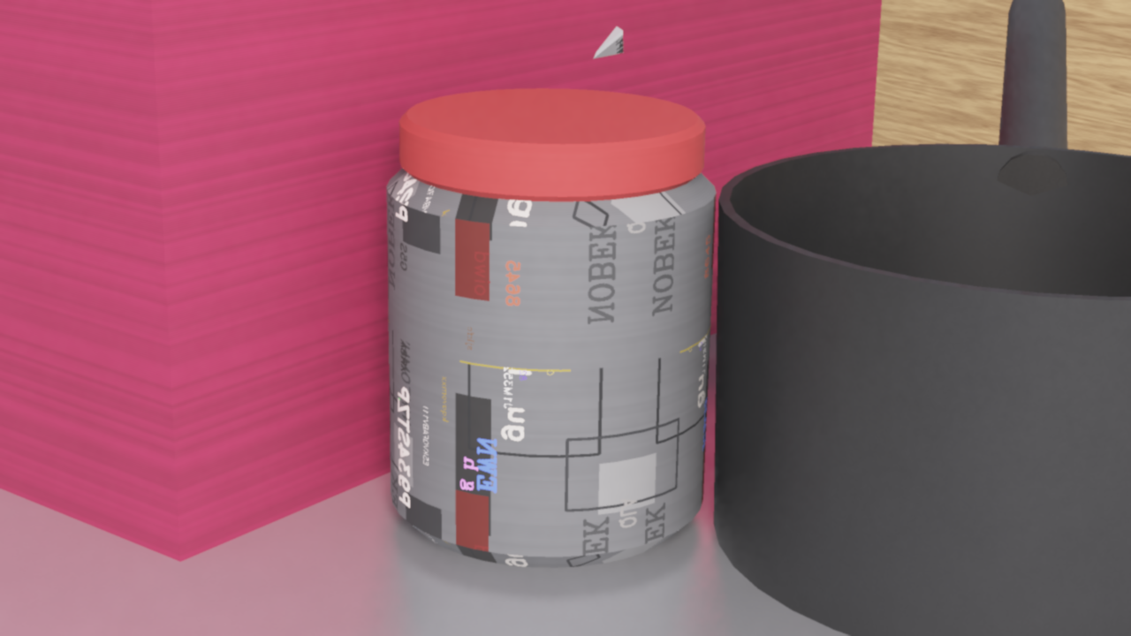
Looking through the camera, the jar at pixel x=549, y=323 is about 458 mm away.
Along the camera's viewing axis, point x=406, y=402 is 487 mm out.
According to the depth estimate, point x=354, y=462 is 533 mm from the camera.
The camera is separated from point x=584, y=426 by 467 mm.
